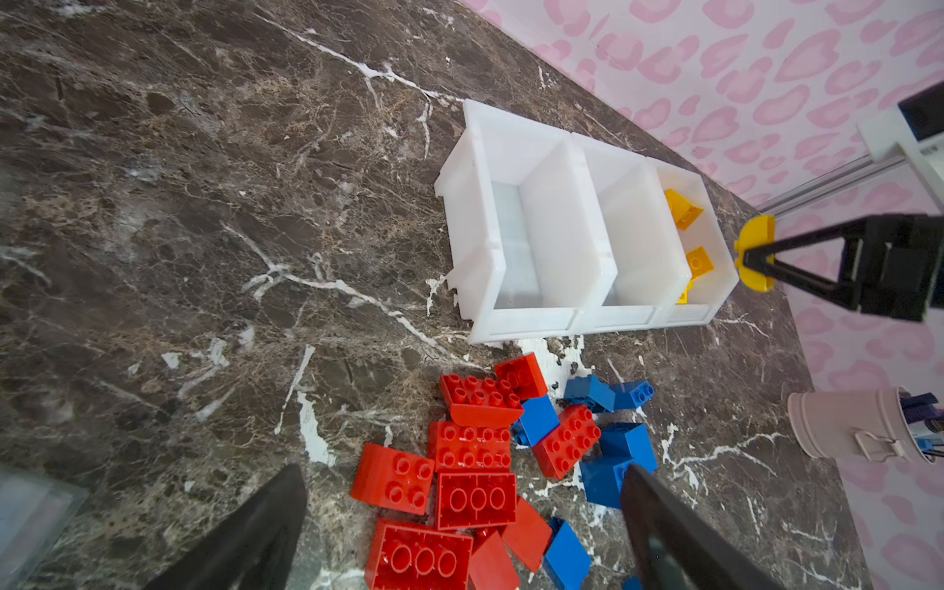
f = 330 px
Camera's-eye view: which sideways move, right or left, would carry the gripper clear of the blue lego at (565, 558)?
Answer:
left
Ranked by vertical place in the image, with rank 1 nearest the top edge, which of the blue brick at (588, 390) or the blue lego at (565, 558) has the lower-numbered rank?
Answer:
the blue brick
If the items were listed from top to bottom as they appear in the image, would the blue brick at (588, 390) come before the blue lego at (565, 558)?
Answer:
yes
